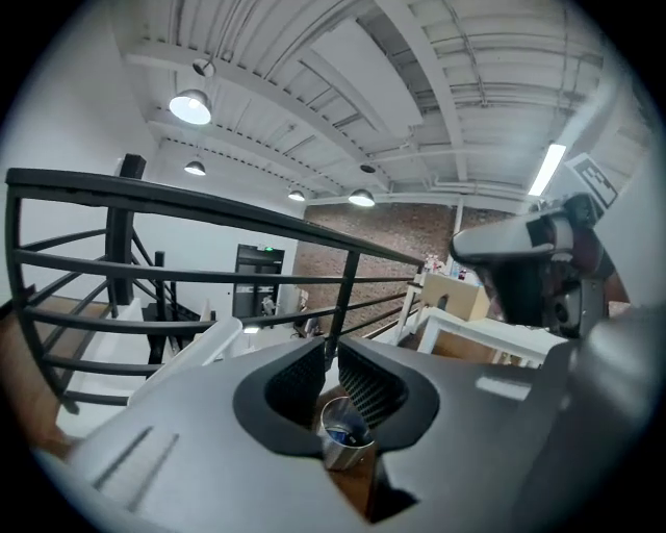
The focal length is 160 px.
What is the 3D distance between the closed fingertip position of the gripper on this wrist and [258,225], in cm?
46.3

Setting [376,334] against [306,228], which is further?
[376,334]

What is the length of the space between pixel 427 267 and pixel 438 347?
4.097 feet

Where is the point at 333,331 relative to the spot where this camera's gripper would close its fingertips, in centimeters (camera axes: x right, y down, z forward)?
(-0.9, 36.4, 77.8)

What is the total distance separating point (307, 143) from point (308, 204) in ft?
11.599

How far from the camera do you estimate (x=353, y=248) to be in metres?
0.816

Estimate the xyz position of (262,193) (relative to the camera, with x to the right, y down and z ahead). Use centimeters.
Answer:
(-250.9, -241.7, 507.2)

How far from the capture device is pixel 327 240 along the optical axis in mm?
681

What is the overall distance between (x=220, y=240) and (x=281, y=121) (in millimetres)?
4061

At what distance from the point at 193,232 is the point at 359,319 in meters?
5.700

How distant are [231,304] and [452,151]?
7.249 metres

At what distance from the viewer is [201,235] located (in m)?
4.077

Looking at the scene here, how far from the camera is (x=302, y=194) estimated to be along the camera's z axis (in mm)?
4669

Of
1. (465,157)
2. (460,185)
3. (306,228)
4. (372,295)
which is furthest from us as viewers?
(372,295)

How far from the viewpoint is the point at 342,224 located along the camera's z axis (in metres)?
5.088

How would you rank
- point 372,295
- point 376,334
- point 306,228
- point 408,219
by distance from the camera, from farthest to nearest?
point 372,295 > point 408,219 > point 376,334 > point 306,228

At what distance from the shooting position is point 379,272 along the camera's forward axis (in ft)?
13.371

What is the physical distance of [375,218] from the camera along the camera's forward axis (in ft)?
14.028

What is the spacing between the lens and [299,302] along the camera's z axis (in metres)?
6.287

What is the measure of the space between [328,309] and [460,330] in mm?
614

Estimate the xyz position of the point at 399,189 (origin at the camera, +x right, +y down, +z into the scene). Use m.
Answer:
(1.774, -1.936, 3.895)

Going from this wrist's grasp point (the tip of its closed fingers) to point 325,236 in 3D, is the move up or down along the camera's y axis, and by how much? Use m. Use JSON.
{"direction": "up", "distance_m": 0.157}

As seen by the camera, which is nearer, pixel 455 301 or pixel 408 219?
pixel 455 301

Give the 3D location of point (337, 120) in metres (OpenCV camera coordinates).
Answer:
(0.068, -2.373, 2.131)

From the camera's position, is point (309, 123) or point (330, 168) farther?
point (330, 168)

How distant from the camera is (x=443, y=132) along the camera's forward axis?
1.705 metres

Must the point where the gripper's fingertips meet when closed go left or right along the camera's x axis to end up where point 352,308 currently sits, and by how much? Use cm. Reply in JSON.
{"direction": "right", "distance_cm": 10.9}
